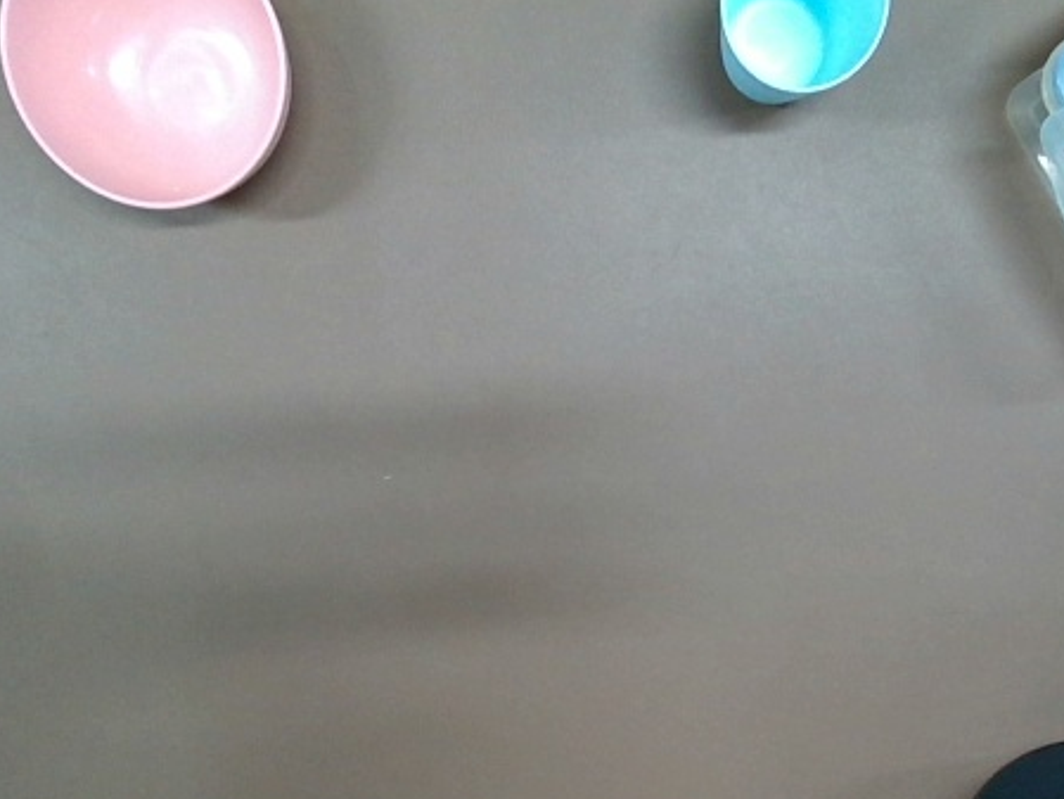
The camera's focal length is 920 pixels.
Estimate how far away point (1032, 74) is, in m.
0.476
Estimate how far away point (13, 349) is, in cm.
51.6
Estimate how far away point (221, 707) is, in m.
0.574
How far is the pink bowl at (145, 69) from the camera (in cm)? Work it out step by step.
True size: about 13.2 cm
Opposite edges: (8, 82), (287, 82)
Size in the image = 287 - 8 = 279 px
Depth = focal length * true size / size in the image = 920 * 13.2 / 279 = 43.5 cm
